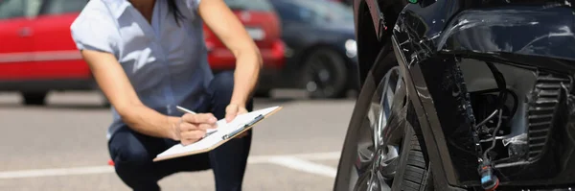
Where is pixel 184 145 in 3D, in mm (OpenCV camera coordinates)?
(-307, 149, 3447)

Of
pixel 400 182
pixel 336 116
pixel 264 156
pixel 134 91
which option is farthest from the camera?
pixel 336 116

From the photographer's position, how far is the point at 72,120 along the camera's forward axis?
1146 centimetres

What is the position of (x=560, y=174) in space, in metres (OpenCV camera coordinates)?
(0.51, 0.15, 2.18)

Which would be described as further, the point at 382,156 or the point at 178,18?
the point at 178,18

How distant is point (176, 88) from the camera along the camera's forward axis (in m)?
4.20

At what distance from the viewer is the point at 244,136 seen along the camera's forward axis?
3979mm

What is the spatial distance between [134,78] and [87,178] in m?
2.68

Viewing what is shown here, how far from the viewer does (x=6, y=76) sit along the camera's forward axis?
43.8 feet

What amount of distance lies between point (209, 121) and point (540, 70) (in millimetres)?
1400

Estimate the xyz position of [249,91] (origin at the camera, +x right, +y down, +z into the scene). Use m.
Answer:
(-0.13, -0.01, 3.82)

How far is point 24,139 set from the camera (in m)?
9.41

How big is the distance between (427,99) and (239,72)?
1.59 meters

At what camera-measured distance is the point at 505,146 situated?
2273mm

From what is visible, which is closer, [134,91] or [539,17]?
[539,17]

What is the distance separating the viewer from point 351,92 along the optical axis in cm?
1537

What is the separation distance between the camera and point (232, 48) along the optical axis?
397 centimetres

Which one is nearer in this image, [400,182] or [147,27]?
[400,182]

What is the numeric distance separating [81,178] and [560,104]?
486cm

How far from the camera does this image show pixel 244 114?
3.50m

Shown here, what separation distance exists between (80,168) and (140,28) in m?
3.30

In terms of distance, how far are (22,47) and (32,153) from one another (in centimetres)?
492

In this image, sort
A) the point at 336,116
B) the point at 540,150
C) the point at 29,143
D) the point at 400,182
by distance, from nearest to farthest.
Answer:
1. the point at 540,150
2. the point at 400,182
3. the point at 29,143
4. the point at 336,116
